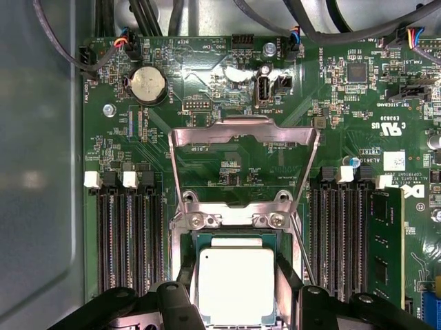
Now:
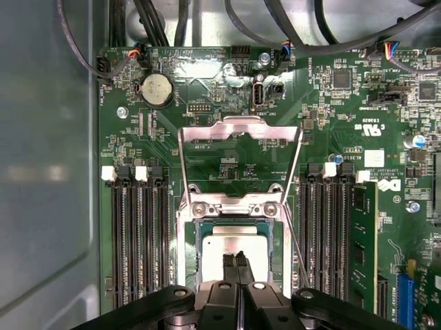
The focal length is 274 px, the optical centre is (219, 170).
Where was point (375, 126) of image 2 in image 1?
[395, 124]
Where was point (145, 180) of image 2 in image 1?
[135, 187]
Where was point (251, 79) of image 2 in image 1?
[254, 72]
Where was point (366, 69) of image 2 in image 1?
[384, 60]
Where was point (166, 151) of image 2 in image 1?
[159, 154]
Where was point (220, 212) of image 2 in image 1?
[220, 222]
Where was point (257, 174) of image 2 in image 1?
[262, 179]
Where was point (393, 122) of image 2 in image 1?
[415, 120]
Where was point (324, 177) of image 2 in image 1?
[339, 182]
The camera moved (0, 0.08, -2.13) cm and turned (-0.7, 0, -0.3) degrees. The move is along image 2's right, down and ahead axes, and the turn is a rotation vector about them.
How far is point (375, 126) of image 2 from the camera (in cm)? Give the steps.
Same point in image 1: (395, 124)
Lens distortion: small
With the camera's turn undone = (395, 124) rotated by (0.7, 0, 0.3) degrees = (396, 121)
Parallax in x = 396 - 375 = 21 px
Pixels from centre = 396 - 219 = 177 px
Depth = (focal length * move right - pixels from centre * move ahead) / parallax = (274 * 0 - 177 * (-2.13)) / 21 = (0 - (-377.01)) / 21 = 377.01 / 21 = 18.0 cm
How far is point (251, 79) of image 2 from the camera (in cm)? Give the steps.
Same point in image 1: (254, 72)
Lens distortion: small
With the camera's turn undone = (254, 72) rotated by (0.7, 0, 0.3) degrees = (255, 68)
Parallax in y = 68 - 79 = -11 px
Pixels from centre = 68 - 170 = -102 px
Depth = (focal length * move down - pixels from centre * move ahead) / parallax = (274 * 0.08 - (-102) * (-2.13)) / (-11) = (21.92 - 217.26) / (-11) = -195.34 / (-11) = 17.8 cm
